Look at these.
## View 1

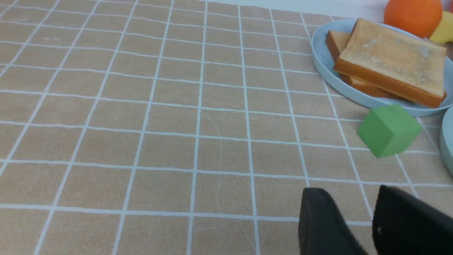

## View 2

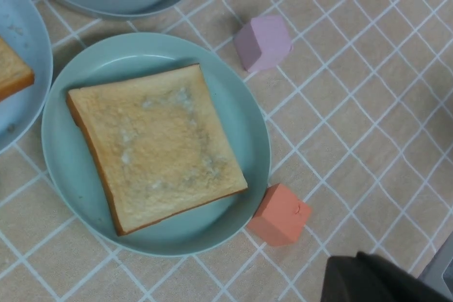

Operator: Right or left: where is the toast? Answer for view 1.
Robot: Right
